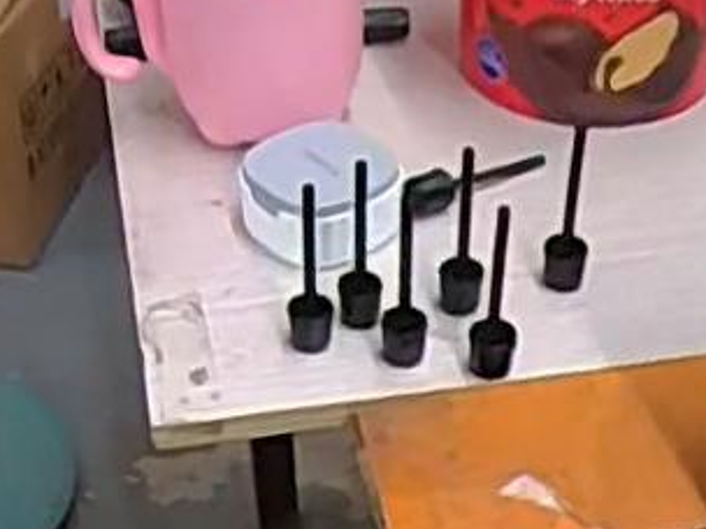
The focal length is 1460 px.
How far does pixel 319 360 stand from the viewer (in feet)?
1.60

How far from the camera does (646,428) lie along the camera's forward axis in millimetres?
454

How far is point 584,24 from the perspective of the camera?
56.2 cm

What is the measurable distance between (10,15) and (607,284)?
1106 mm

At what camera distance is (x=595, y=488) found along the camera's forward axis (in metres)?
0.44

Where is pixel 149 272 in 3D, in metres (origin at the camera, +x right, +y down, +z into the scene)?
(-0.075, 0.003, 0.532)

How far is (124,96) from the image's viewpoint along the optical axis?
600 millimetres

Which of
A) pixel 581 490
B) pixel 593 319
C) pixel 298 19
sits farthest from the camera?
pixel 298 19

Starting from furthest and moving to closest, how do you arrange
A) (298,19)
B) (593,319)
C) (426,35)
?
(426,35) > (298,19) > (593,319)

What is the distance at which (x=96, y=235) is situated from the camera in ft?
5.31

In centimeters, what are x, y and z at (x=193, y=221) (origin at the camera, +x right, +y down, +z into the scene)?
(-6.0, -1.6, 54.8)

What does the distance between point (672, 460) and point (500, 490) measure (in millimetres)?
54

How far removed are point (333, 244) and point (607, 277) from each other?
9.8cm

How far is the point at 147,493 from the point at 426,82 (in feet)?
2.88

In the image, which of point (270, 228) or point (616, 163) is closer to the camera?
point (270, 228)

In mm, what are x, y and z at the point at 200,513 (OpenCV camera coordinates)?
(-148, 242, 1414)

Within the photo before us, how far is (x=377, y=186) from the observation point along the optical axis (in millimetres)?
524

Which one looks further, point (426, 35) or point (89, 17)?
point (426, 35)

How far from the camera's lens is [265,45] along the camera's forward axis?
57.9 cm

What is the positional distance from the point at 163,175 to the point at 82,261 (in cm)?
106.9

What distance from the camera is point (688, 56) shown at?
1.890 feet

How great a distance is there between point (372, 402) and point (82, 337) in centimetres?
116.8

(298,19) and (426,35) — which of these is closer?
(298,19)
